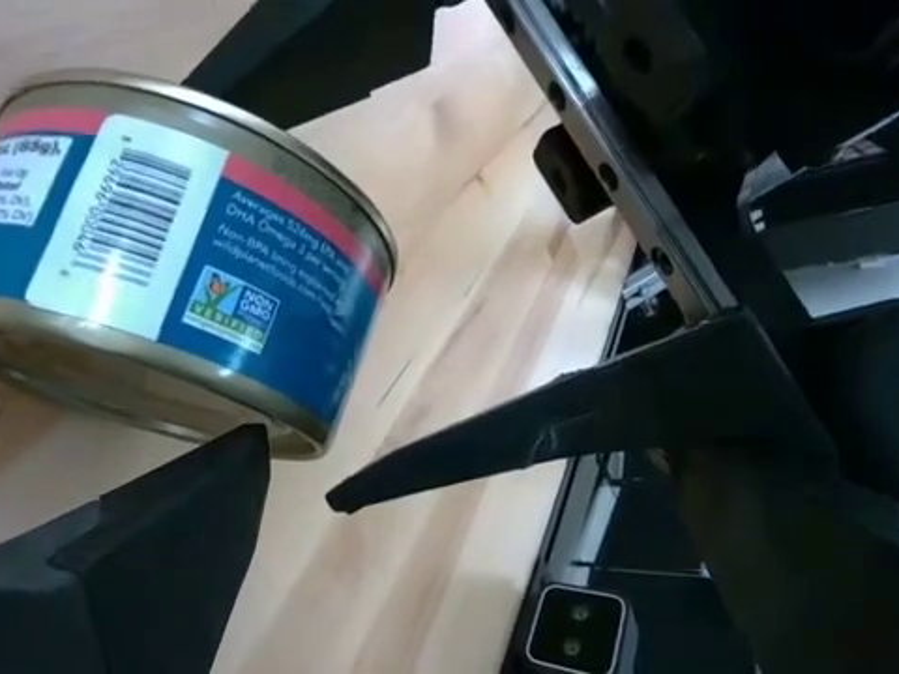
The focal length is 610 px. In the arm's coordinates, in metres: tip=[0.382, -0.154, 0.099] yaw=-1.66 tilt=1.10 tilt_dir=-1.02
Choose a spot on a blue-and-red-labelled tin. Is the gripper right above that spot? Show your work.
Blue-and-red-labelled tin: pixel (158, 278)
Going straight down, the gripper lands at: (475, 449)
Gap right in the picture ~ -0.048 m
Gap up in the picture ~ 0.024 m
Picture right, in the arm's axes = (cos(yaw), sin(yaw)) = (cos(-1.66), sin(-1.66)) = (-0.089, -0.996)
Picture up, in the arm's axes = (-sin(yaw), cos(yaw)) = (0.996, -0.089)
Move = gap right * picture right + gap up * picture up = -0.048 * (-0.089, -0.996) + 0.024 * (0.996, -0.089) = (0.028, 0.046) m
New position = tip + move = (0.382, -0.154) + (0.028, 0.046) = (0.410, -0.108) m
Length of the move = sqrt(0.028**2 + 0.046**2) = 0.054 m
Lined up (within 0.02 m)? 0.054 >= 0.02, so no
